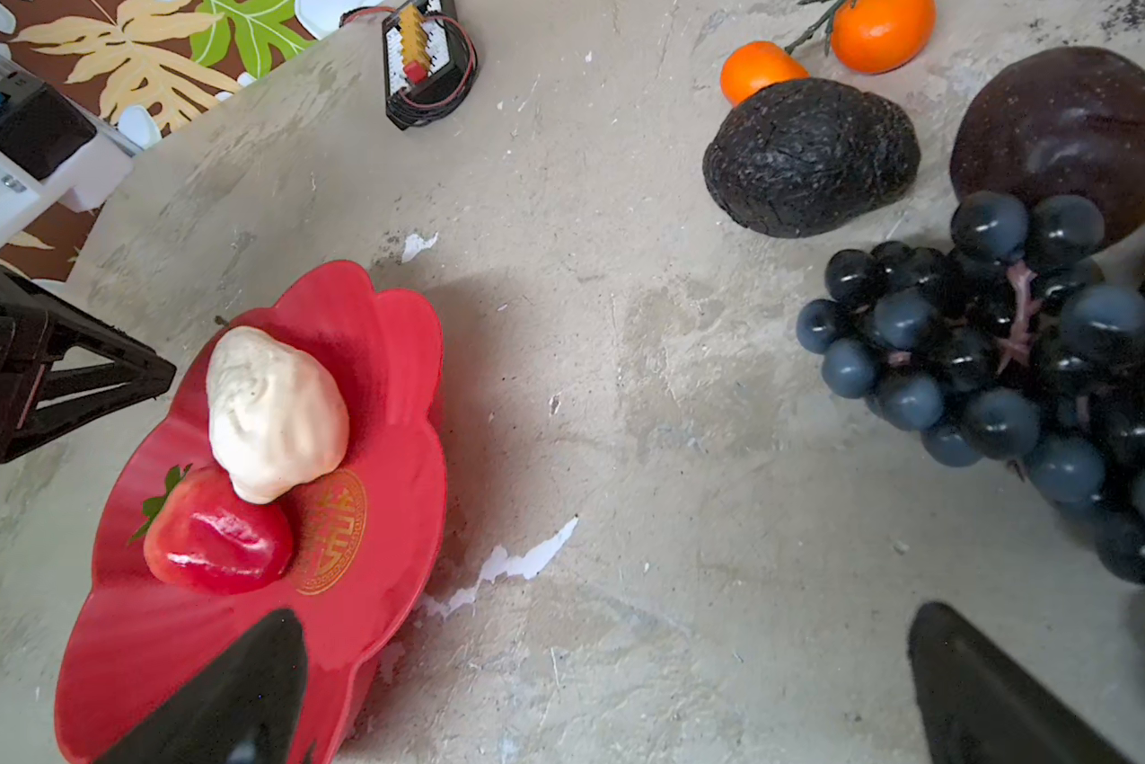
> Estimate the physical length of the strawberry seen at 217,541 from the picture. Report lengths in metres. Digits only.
0.067
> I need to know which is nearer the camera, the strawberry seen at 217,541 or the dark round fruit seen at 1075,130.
dark round fruit
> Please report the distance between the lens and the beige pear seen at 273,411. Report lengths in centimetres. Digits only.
29.4
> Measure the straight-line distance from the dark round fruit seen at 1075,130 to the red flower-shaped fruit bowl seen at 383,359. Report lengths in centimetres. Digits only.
31.2
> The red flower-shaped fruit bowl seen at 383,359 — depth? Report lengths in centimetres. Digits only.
33.5
